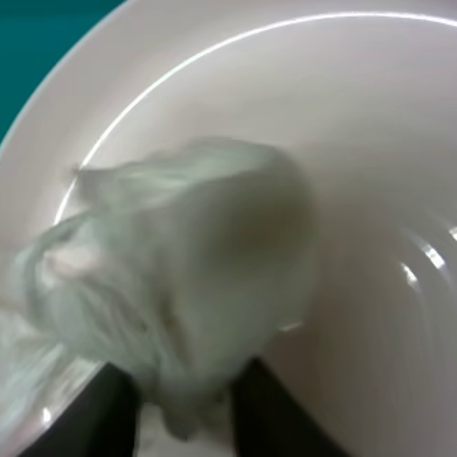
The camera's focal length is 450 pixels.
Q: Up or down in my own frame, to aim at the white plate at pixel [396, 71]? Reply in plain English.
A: Shift up, then it points at the white plate.
